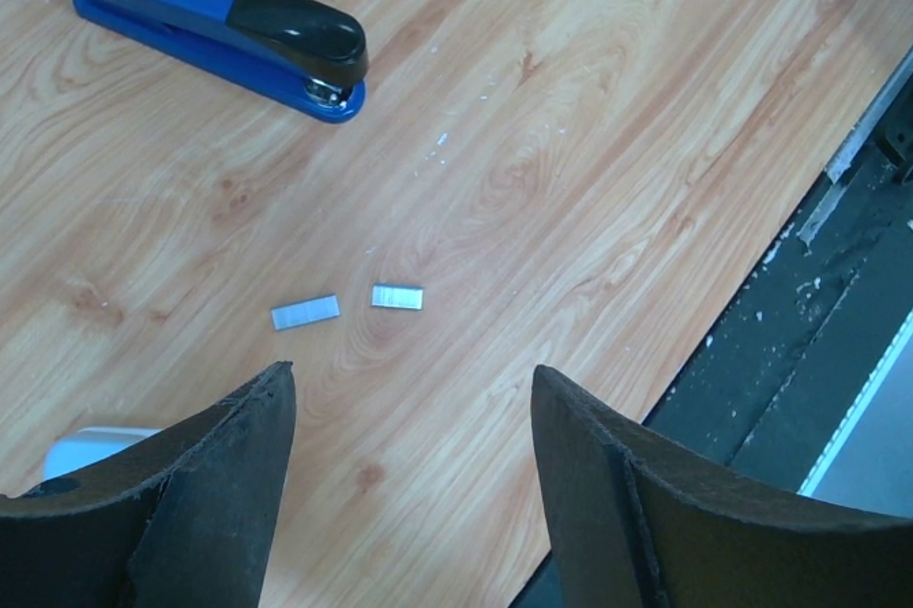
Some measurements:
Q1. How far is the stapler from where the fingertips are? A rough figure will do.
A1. Roughly 8 in

